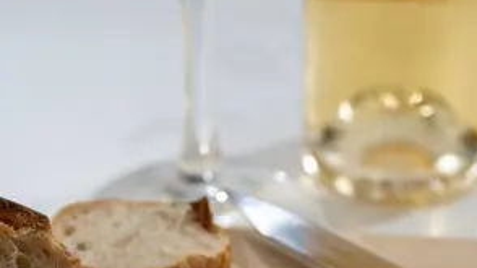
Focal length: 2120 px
Find the depth of the bread slice located at (143,249). (Unit: inches) Tell me briefly.
=> That's 29.9 in.
